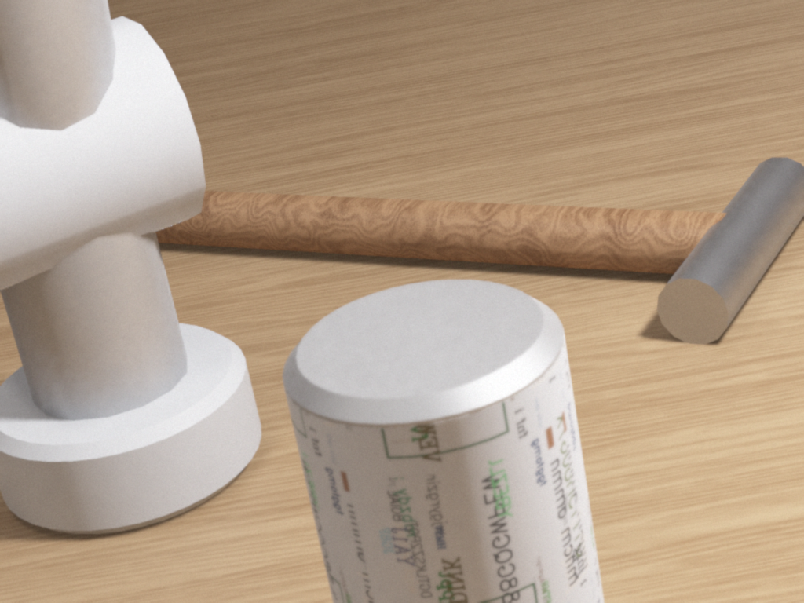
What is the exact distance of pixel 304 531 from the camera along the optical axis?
0.573 meters

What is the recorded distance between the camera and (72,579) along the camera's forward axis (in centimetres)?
57.1

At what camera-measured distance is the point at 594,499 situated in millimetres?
560

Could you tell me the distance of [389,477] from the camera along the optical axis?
1.280ft

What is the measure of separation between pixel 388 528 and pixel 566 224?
320mm

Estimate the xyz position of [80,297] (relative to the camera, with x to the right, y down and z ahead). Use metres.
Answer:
(-0.104, -0.001, 0.573)

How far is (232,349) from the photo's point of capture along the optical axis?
62.2cm

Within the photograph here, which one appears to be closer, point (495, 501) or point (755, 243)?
point (495, 501)

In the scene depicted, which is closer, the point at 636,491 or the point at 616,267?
the point at 636,491

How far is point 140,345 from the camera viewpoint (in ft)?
1.929

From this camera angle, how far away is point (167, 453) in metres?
0.582

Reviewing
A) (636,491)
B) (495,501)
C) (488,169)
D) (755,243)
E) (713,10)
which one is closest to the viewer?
(495,501)

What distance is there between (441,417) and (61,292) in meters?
0.225

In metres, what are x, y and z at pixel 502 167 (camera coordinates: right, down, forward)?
(0.047, -0.062, 0.827)

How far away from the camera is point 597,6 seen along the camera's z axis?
1.026m

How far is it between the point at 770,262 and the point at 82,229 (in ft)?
0.868

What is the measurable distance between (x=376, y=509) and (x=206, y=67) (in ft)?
2.265

